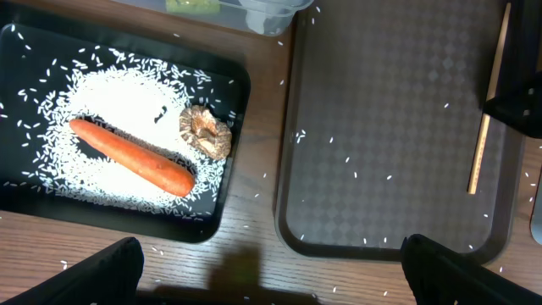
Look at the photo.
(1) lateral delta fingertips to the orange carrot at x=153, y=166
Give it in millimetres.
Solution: left by 120
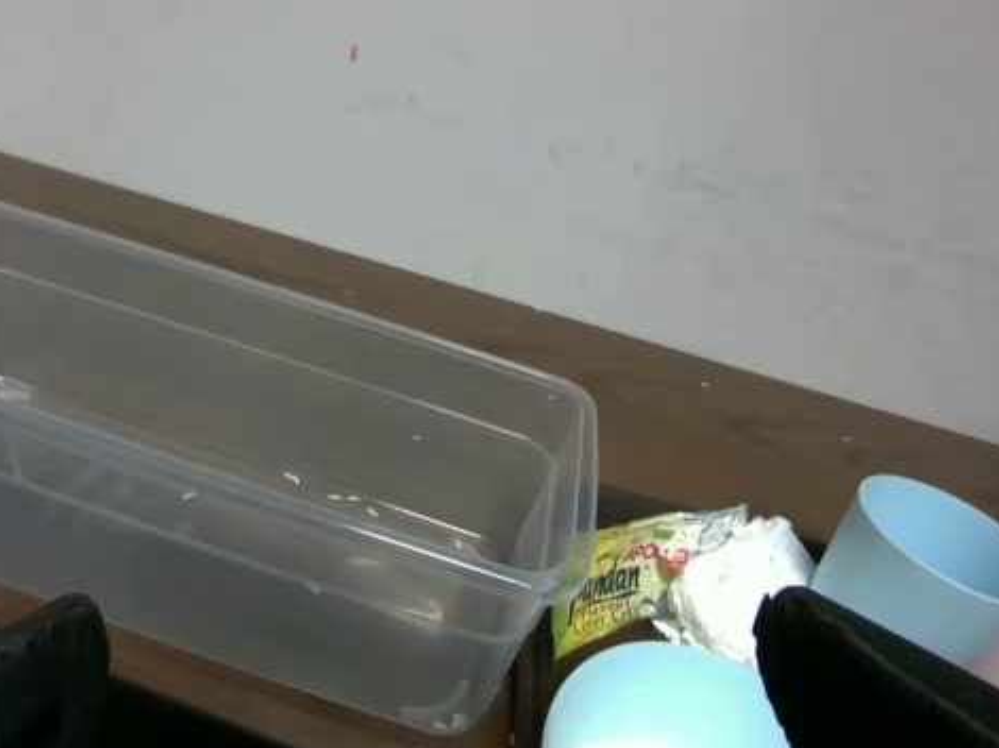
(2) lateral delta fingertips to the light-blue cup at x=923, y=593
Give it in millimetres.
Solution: right by 195
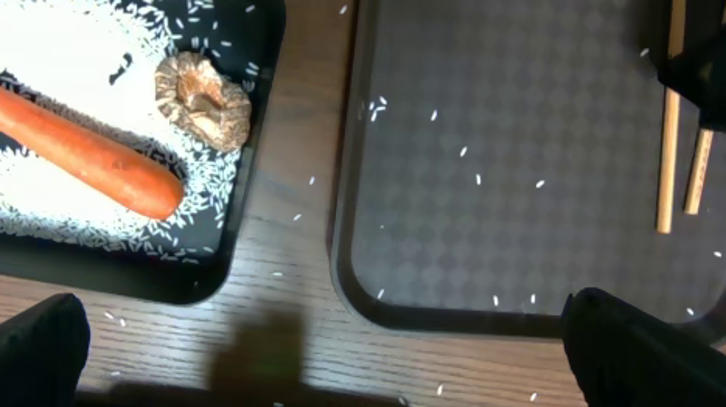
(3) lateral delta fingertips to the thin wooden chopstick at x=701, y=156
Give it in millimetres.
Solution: right by 257
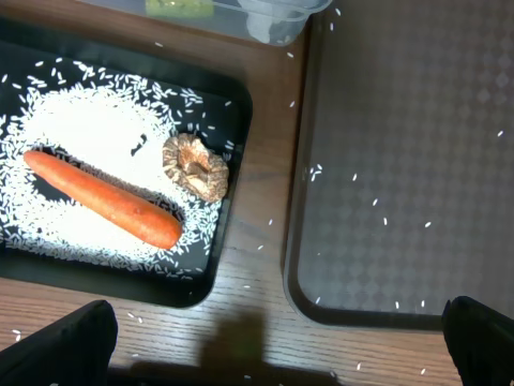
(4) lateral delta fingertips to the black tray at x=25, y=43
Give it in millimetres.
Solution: left by 210
